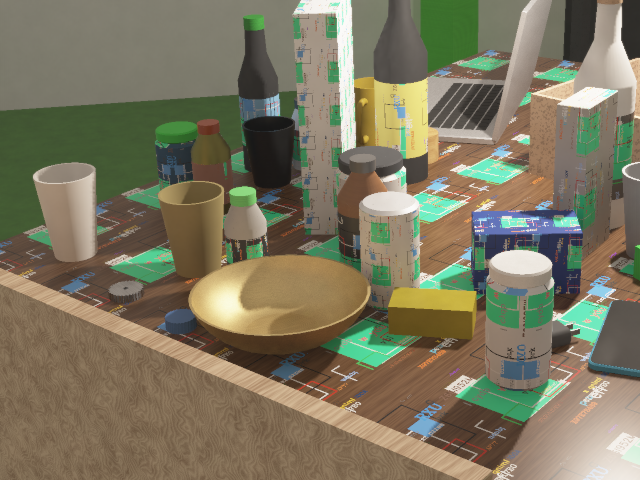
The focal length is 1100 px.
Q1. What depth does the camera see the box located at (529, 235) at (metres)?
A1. 1.23

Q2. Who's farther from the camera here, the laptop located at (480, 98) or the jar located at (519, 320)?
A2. laptop

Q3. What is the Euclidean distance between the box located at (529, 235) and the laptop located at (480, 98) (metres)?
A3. 0.75

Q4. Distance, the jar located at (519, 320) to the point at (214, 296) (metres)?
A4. 0.36

